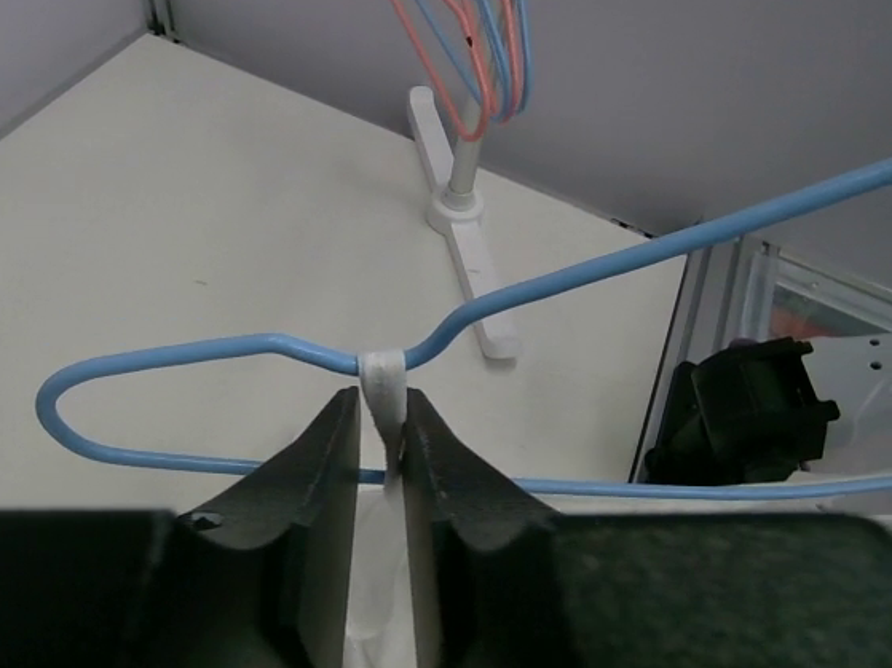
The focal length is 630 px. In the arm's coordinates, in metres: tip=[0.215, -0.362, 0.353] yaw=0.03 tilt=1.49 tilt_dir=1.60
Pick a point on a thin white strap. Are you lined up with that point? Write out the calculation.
Thin white strap: at (383, 369)
Going straight down, the gripper lands at: (340, 637)
Offset right in the image ≈ -0.001 m
Offset up in the image ≈ -0.007 m, ignoring height (the point only appears above the landing spot because of the viewpoint)
Image right, in the arm's axes = (cos(yaw), sin(yaw)) = (cos(0.03), sin(0.03)) = (1.000, 0.030)
Image up, in the arm's axes = (-sin(yaw), cos(yaw)) = (-0.030, 1.000)
Move = offset right × image right + offset up × image up = -0.001 × (1.000, 0.030) + (-0.007) × (-0.030, 1.000) = (-0.001, -0.007) m
New position = tip + move = (0.215, -0.362) + (-0.001, -0.007) = (0.214, -0.369) m
Length of the move = √((-0.001)² + (-0.007)²) = 0.007 m
Lined up (within 0.02 m)? 0.007 < 0.02, so yes
